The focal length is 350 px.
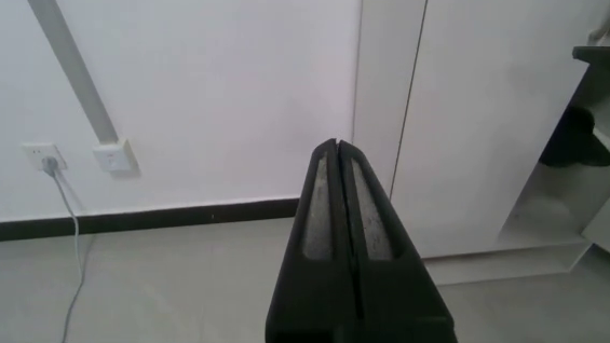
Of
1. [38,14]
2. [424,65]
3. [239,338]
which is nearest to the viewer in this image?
[424,65]

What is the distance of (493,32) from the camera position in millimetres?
360

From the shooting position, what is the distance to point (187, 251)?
30.03 inches

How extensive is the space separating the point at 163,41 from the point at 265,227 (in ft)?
1.429

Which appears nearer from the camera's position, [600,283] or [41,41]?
[41,41]

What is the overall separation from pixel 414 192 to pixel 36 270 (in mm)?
780

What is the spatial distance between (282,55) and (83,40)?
1.014ft

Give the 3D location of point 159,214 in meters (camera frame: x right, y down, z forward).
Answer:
(-0.317, 0.092, 0.765)

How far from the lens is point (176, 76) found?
589 mm

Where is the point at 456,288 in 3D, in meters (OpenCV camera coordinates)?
(0.308, 0.239, 0.713)

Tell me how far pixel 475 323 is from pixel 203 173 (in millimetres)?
607

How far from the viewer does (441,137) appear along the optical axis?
17.36 inches

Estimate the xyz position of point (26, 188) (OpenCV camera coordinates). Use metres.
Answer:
(-0.555, 0.033, 0.698)

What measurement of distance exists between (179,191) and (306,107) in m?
0.324

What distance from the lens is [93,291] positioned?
2.323ft

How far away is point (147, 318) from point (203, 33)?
20.92 inches

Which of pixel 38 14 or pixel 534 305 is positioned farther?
pixel 534 305

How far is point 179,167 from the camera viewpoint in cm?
70.4

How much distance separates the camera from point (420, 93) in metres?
0.393

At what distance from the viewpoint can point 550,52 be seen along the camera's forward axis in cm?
38.2

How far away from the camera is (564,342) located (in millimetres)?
635

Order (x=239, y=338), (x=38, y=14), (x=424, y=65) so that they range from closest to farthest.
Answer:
(x=424, y=65), (x=38, y=14), (x=239, y=338)

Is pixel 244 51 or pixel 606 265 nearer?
pixel 244 51
